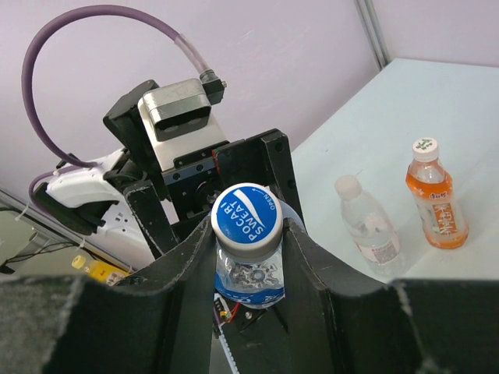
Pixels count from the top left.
Let me know whether the label at pixel (246, 213) exceeds 10 mm in width. Answer: Yes.
Planning a pinch grasp on the orange drink bottle at pixel (429, 181): how wide is it in millimetres? Answer: Around 53 mm.
Tell me: the label at pixel (246, 213) or the orange drink bottle at pixel (429, 181), which is nearer the camera? Answer: The label.
